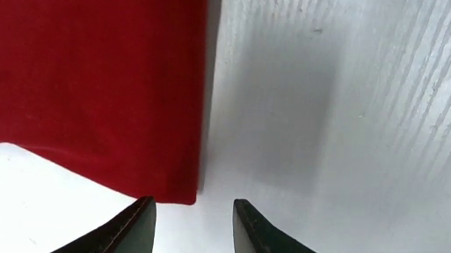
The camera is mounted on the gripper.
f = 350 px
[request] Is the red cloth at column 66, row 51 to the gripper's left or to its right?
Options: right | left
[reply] left
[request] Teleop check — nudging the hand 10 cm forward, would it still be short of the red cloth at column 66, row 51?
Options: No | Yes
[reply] No
